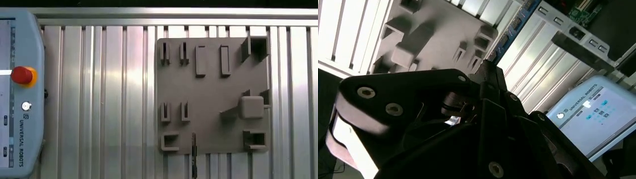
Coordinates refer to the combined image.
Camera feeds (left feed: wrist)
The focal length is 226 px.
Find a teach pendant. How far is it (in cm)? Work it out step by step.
Pixel: (16, 97)
Edge pixels: (22, 9), (22, 177)
Apparent span = 177 - 9 = 168 px
Real span ≈ 29.0 cm
Depth = focal length · real span / apparent span = 226 · 29.0 / 168 = 39.0 cm
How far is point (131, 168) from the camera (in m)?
0.419
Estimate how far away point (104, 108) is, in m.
0.423
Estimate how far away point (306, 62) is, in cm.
43.3
